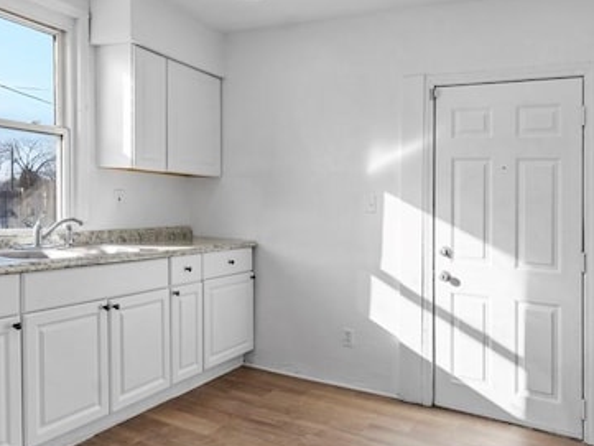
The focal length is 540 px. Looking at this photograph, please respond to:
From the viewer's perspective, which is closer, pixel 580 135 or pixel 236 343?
pixel 580 135

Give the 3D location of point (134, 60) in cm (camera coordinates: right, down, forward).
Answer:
(-96, -96, 318)

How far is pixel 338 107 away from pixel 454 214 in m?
1.03

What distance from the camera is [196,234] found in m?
4.06

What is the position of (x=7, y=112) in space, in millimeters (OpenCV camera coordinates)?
(-1577, -598, 2891)

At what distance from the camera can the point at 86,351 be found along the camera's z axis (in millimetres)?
2500

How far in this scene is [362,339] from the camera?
137 inches

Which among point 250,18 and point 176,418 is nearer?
point 176,418

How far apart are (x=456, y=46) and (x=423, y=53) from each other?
19cm

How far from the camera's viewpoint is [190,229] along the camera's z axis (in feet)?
13.3

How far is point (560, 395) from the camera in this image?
2.91 meters

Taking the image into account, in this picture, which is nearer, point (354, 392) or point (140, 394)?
point (140, 394)

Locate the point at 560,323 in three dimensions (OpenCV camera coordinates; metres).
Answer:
(1.39, 0.54, 2.93)

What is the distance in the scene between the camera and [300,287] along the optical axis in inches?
145

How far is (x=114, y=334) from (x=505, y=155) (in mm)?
2291

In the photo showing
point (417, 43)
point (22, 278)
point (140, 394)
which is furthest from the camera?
point (417, 43)

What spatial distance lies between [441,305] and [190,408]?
159 centimetres

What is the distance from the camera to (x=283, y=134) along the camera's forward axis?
3735mm

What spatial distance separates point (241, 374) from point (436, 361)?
1.32 meters

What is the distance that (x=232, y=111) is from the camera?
155 inches

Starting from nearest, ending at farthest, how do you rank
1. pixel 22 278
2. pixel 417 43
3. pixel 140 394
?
pixel 22 278 → pixel 140 394 → pixel 417 43

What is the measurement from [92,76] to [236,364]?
213 centimetres

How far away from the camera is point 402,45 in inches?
132
